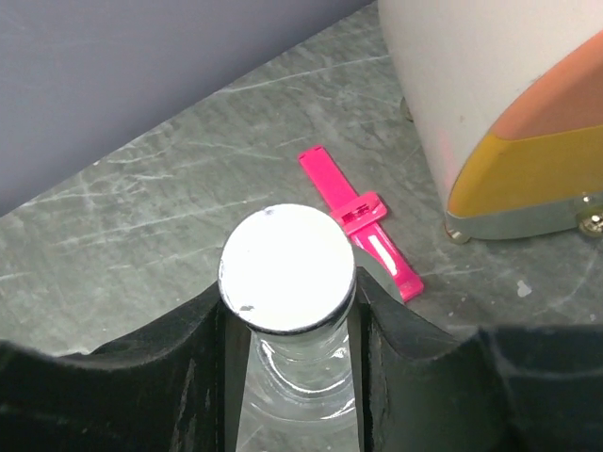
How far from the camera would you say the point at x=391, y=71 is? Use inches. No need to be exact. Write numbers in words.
Sixteen inches

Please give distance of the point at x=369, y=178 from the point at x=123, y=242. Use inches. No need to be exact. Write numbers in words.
Nine inches

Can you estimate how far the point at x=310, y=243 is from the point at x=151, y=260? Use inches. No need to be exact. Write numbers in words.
Eleven inches

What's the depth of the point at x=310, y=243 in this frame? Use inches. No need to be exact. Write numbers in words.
Four inches

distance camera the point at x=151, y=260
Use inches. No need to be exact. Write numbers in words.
Fourteen inches

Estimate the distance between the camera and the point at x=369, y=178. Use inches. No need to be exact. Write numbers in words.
Fourteen inches

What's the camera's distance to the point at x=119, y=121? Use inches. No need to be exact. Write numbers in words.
Sixteen inches

